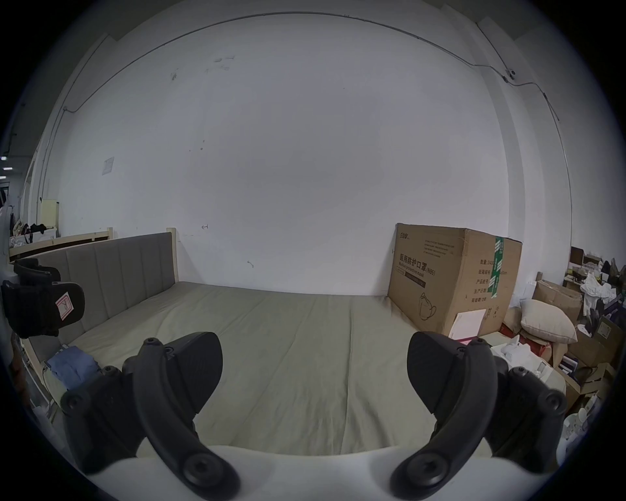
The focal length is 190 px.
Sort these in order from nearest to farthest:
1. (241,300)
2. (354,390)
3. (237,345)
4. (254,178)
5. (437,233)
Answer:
(354,390), (237,345), (437,233), (241,300), (254,178)

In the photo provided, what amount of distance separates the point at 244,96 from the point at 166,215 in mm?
1016

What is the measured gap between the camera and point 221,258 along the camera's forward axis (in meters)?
1.122

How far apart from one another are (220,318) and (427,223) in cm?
138.0

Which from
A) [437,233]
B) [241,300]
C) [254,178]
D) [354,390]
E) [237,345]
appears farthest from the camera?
[254,178]

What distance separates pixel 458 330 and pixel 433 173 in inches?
41.35

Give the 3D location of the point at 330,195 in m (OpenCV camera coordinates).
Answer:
(0.105, -0.338, 1.089)

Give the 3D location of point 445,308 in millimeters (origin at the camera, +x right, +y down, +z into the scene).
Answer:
(541, 233, 607)

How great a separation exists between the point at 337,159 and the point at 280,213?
1.594 feet

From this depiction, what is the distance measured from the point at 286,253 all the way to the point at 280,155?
610 millimetres

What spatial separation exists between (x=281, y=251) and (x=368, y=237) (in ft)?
1.817

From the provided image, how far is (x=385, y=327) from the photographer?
2.533 ft

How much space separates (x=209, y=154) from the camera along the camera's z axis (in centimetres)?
100.9

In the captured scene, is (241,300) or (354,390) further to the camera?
(241,300)

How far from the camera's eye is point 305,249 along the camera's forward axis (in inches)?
44.68

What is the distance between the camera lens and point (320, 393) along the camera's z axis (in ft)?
1.335

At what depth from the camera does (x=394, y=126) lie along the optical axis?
3.310ft

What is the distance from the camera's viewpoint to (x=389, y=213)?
1.117 metres

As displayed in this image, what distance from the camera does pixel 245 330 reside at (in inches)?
26.96

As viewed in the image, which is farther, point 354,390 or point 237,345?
point 237,345

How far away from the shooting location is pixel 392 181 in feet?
3.545

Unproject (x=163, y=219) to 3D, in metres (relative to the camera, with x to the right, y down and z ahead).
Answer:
(-1.088, -0.233, 1.055)
